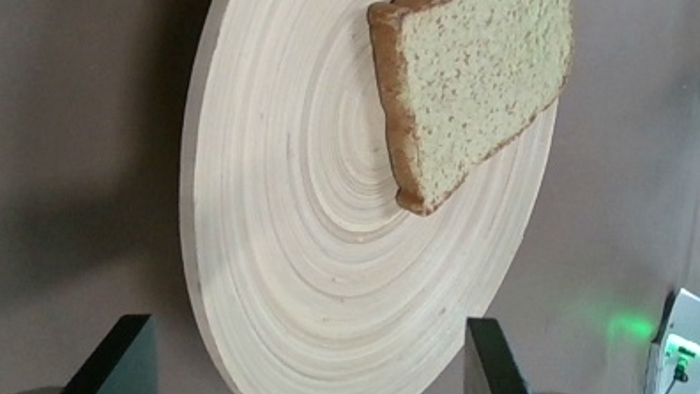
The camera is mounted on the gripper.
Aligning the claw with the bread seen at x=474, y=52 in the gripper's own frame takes 7.4 centimetres right and 7.6 centimetres up.
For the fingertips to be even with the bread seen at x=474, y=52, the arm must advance 20.1 centimetres.
